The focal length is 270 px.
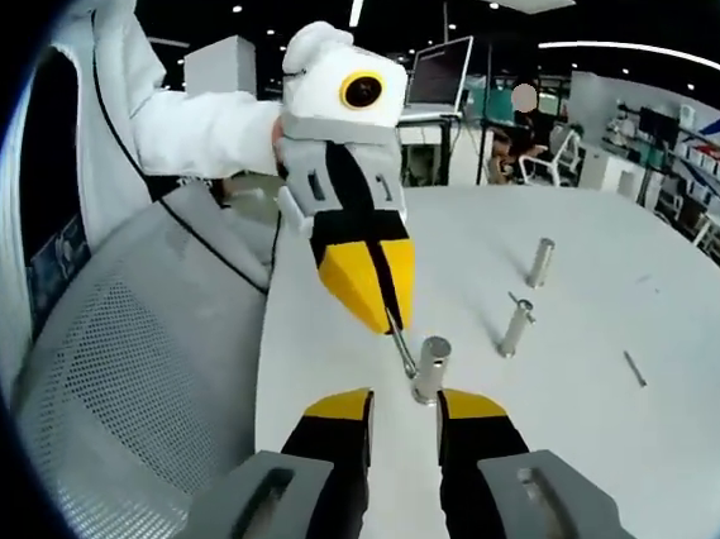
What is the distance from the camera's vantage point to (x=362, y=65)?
118 millimetres

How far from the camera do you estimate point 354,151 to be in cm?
17.0

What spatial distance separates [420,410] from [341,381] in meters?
0.072

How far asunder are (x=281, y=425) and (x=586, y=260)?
1.573 feet

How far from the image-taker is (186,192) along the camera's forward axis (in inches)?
10.07

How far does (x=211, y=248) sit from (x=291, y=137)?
18.9 centimetres

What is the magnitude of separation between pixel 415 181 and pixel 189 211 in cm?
258.0

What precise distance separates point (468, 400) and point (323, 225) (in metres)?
0.103

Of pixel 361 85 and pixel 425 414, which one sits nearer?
pixel 361 85

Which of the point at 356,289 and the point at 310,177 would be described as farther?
the point at 310,177

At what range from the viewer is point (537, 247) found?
1.201 ft

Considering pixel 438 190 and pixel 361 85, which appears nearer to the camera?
pixel 361 85

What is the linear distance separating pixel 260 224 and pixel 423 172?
1.942 metres

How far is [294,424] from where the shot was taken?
0.185 meters

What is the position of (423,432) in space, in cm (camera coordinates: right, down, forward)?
(4.4, 12.2, 17.1)

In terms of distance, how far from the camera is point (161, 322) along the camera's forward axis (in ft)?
0.613

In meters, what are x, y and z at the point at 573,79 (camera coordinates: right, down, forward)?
(4.063, -3.876, 2.993)

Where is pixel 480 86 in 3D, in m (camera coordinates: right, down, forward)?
(0.820, -1.332, 1.467)

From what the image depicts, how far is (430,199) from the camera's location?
1.774 ft

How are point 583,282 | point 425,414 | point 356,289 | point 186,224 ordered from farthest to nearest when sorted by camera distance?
point 583,282 > point 186,224 > point 425,414 > point 356,289

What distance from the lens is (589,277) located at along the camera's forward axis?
290 mm

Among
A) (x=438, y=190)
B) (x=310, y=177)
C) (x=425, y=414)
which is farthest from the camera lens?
(x=438, y=190)

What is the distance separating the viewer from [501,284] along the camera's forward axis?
301 mm
